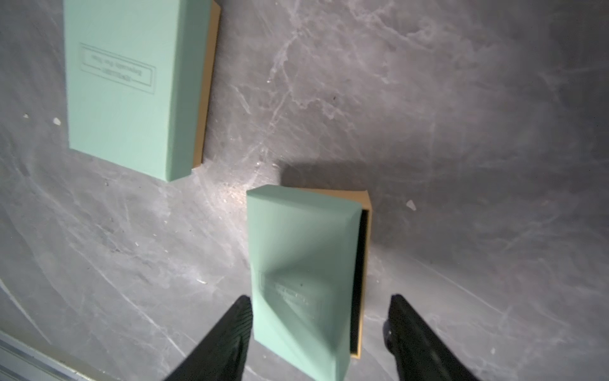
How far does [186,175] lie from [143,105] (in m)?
0.033

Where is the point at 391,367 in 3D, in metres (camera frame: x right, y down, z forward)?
(0.050, 0.110, 0.139)

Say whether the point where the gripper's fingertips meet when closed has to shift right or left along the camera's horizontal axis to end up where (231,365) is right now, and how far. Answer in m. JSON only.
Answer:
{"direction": "left", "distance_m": 0.031}

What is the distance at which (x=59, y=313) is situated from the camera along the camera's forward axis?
0.169 meters

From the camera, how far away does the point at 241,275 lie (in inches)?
5.42

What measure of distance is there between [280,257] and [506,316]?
13.2 cm

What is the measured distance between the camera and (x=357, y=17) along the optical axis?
0.317 feet

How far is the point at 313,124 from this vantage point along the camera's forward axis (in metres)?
0.110

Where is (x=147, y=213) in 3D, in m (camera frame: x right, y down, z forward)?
(-0.106, 0.016, 0.136)

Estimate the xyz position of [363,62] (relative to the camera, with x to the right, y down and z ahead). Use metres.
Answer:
(0.024, -0.054, 0.100)

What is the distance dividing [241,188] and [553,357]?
20.0 centimetres

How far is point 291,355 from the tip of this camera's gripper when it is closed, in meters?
0.028

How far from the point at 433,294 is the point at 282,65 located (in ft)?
0.466

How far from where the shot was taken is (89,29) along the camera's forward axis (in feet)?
0.278

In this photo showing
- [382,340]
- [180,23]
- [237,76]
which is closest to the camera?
[180,23]

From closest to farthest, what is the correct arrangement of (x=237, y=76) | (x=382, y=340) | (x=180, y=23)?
1. (x=180, y=23)
2. (x=237, y=76)
3. (x=382, y=340)

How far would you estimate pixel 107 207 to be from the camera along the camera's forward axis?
0.139 metres

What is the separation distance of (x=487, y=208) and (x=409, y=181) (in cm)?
4.1

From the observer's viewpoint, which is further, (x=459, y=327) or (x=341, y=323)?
(x=459, y=327)

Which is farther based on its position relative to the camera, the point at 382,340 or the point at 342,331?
the point at 382,340

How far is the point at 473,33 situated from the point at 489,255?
3.99 inches

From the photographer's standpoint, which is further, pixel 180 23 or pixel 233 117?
pixel 233 117

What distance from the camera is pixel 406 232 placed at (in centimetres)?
11.7

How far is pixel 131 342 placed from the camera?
0.166m

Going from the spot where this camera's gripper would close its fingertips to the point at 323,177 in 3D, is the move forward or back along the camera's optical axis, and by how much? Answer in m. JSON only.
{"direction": "forward", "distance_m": 0.020}

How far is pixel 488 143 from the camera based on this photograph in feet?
0.333

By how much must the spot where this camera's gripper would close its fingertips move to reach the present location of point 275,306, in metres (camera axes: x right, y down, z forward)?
(-0.018, 0.001, 0.003)
